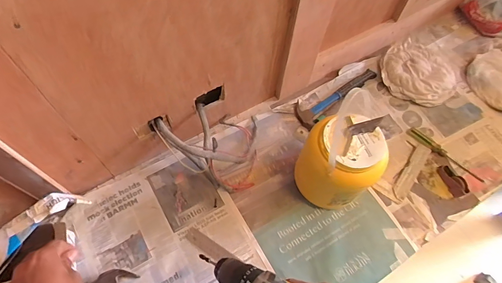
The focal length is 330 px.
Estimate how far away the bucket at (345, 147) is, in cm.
64.5
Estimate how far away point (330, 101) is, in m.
0.88
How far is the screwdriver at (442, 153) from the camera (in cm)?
80.3
